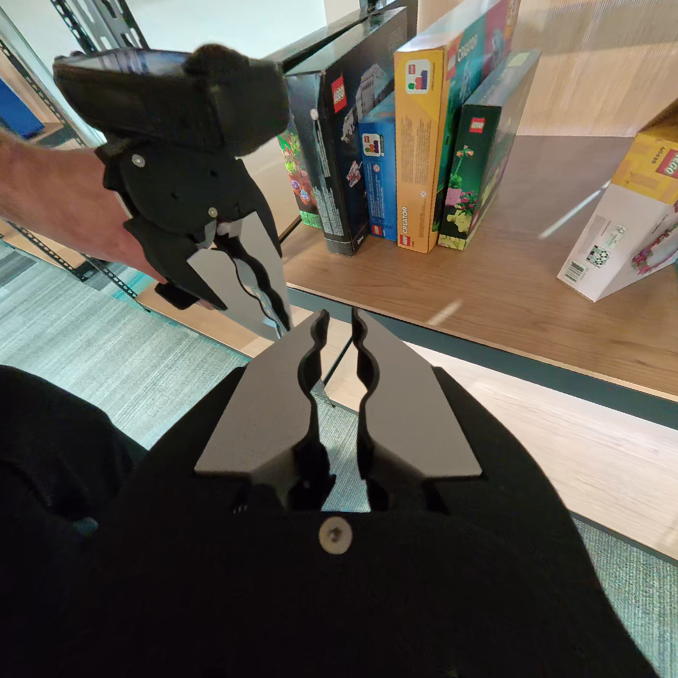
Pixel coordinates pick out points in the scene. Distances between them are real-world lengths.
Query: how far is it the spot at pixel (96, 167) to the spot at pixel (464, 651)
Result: 26 centimetres
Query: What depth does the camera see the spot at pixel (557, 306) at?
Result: 40 centimetres
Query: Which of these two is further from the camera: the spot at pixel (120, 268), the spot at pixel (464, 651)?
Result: The spot at pixel (120, 268)
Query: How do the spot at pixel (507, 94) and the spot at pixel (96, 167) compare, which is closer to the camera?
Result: The spot at pixel (96, 167)
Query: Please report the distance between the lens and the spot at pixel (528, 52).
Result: 40 centimetres
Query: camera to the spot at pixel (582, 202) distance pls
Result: 51 centimetres
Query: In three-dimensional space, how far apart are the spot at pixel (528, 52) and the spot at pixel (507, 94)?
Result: 15 centimetres
